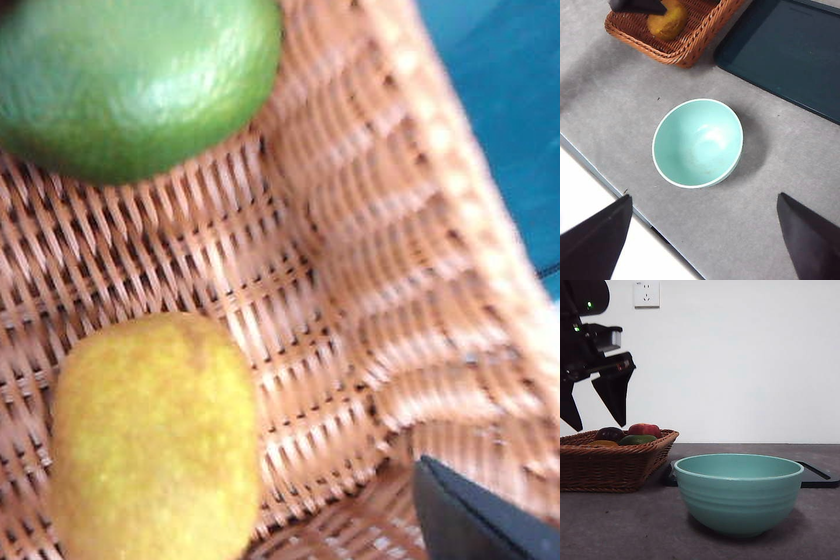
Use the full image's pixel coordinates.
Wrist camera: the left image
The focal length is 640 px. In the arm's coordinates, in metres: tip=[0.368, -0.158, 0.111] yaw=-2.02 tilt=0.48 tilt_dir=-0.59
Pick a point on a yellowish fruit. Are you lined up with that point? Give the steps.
Yellowish fruit: at (155, 448)
Spot straight below the gripper: (200, 464)
Offset right in the picture ~ -0.011 m
Offset up in the picture ~ 0.005 m
Picture right, in the arm's axes = (cos(yaw), sin(yaw)) = (cos(-2.02), sin(-2.02)) = (-0.434, -0.901)
Picture up, in the arm's axes = (-sin(yaw), cos(yaw)) = (0.901, -0.434)
Move = offset right * picture right + offset up * picture up = -0.011 * (-0.434, -0.901) + 0.005 * (0.901, -0.434) = (0.009, 0.008) m
Goal = tip + move = (0.368, -0.158) + (0.009, 0.008) = (0.377, -0.150) m
Length of the move = sqrt(0.009**2 + 0.008**2) = 0.012 m
Lined up (within 0.02 m)? 0.012 < 0.02, so yes
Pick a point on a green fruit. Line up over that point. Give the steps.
Green fruit: at (126, 75)
Spot straight below the gripper: (200, 464)
Offset right in the picture ~ -0.018 m
Offset up in the picture ~ 0.092 m
Picture right, in the arm's axes = (cos(yaw), sin(yaw)) = (cos(-2.02), sin(-2.02)) = (-0.434, -0.901)
Picture up, in the arm's axes = (-sin(yaw), cos(yaw)) = (0.901, -0.434)
Move = offset right * picture right + offset up * picture up = -0.018 * (-0.434, -0.901) + 0.092 * (0.901, -0.434) = (0.091, -0.024) m
Goal = tip + move = (0.368, -0.158) + (0.091, -0.024) = (0.459, -0.182) m
Length of the move = sqrt(0.091**2 + (-0.024)**2) = 0.094 m
Lined up before moving (within 0.02 m)? 0.094 >= 0.02, so no
